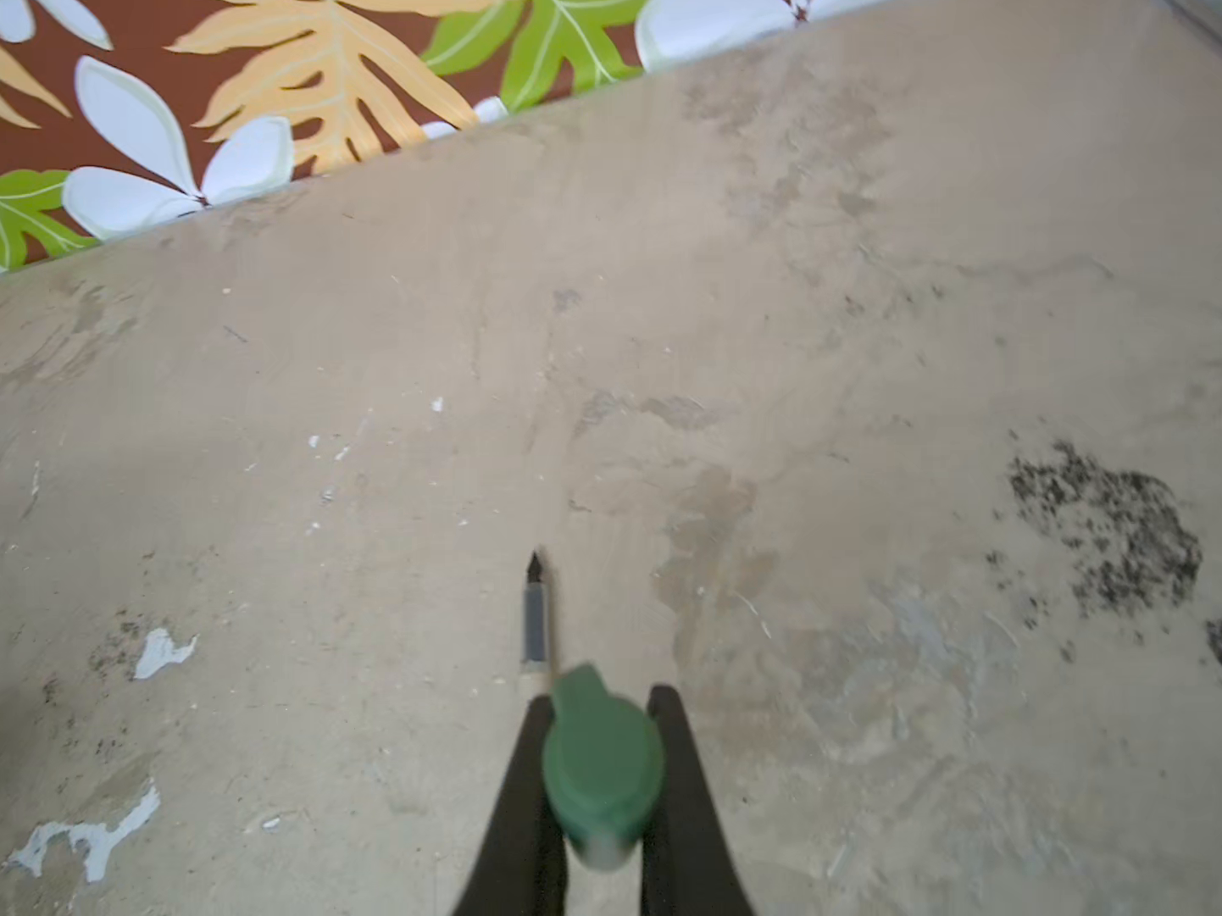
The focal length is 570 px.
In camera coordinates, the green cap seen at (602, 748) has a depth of 7 cm.
